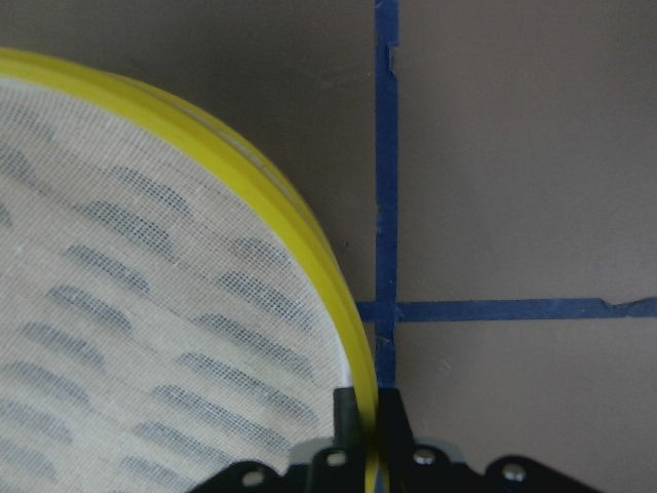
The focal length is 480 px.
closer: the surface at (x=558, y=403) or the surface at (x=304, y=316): surface at (x=304, y=316)
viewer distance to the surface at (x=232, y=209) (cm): 16.0
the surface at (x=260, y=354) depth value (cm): 18.1
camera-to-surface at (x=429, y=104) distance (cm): 20.7
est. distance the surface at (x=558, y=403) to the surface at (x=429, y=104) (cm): 15.7
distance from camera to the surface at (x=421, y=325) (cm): 22.6
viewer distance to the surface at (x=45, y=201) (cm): 17.1
